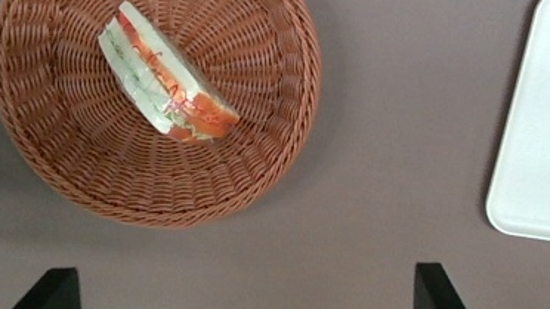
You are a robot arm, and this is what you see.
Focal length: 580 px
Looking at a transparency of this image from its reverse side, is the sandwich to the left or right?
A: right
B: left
A
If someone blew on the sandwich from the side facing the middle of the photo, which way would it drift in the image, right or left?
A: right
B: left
B
